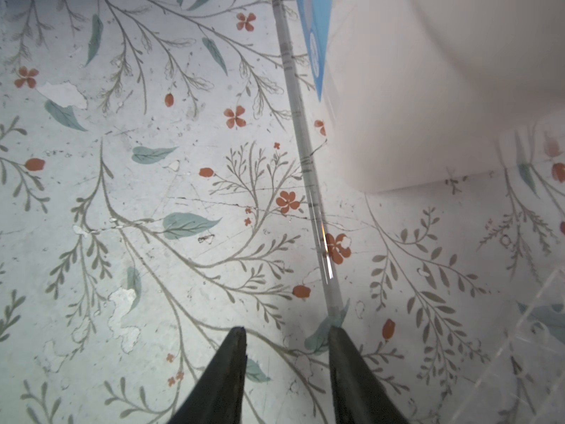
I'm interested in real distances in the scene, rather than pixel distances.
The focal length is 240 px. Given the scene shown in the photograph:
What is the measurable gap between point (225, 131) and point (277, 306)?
9.8cm

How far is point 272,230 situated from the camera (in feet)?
0.439

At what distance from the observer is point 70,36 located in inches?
5.99

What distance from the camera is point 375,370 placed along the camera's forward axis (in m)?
0.123

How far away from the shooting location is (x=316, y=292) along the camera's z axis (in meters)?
0.129

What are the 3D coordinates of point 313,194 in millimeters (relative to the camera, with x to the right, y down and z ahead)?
(18, -10, 136)

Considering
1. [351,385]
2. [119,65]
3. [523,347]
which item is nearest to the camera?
[351,385]

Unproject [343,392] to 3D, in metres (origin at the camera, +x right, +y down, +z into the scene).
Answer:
(0.019, 0.053, 0.075)

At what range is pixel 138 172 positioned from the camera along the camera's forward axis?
13.9cm

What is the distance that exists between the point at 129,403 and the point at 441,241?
183 millimetres

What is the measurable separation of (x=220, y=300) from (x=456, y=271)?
130 mm

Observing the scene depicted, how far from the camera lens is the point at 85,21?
15.4cm

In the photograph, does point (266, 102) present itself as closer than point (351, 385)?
No

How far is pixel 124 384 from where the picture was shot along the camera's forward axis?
124 mm

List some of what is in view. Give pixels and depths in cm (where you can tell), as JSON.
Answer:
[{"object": "desk", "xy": [135, 184], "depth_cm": 13.9}, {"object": "white box", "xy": [465, 73]}, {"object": "thin rod", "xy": [312, 191], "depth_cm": 13.6}]

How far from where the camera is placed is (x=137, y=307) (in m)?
0.129

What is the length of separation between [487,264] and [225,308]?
0.478 feet

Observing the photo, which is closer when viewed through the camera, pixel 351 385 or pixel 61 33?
pixel 351 385
